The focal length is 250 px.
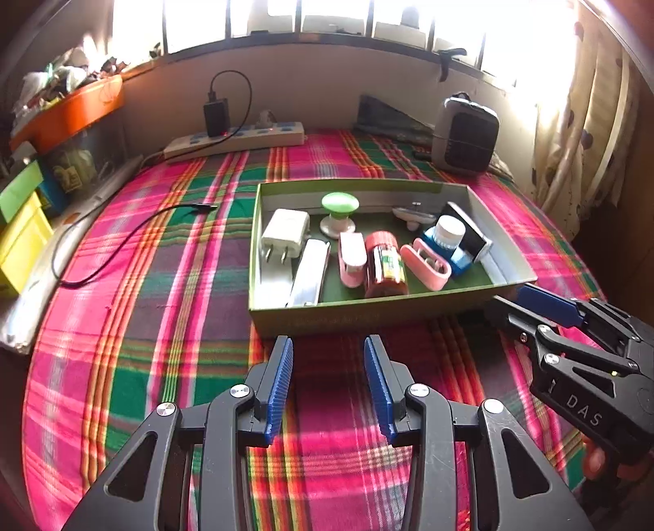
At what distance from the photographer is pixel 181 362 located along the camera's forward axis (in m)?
0.147

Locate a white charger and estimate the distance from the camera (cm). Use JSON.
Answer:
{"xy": [285, 230], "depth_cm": 20.3}

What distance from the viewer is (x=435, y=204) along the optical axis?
27.1 cm

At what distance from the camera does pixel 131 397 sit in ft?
0.404

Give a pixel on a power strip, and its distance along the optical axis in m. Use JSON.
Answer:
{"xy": [237, 141], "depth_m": 0.364}

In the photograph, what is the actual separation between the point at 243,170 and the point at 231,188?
1.96 inches

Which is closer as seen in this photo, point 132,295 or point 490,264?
point 132,295

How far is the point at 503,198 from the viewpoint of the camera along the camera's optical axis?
0.344 m

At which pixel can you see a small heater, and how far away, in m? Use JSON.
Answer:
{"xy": [466, 135], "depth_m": 0.312}

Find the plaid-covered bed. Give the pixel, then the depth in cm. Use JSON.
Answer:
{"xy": [163, 286], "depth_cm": 18.7}

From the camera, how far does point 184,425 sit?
0.062m

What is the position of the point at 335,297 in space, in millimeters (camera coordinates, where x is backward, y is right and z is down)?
(-188, 7, 15)

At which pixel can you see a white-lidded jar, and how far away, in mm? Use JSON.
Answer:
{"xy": [448, 230], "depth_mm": 198}

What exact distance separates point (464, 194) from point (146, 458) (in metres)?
0.348

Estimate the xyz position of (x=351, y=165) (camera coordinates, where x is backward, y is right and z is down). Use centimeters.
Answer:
(-34.0, 3.7, -16.4)

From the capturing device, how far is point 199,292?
7.33 inches

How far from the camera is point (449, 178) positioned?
1.163 feet

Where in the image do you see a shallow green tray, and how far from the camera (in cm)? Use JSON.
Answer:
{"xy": [368, 316], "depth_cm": 15.9}

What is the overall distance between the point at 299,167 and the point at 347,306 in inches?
9.72

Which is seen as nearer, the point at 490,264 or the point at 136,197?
the point at 490,264

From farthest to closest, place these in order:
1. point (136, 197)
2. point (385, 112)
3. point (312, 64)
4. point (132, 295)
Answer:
point (385, 112) > point (312, 64) > point (136, 197) > point (132, 295)

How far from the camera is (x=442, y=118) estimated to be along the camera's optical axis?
1.019ft

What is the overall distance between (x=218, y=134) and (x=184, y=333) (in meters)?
0.370
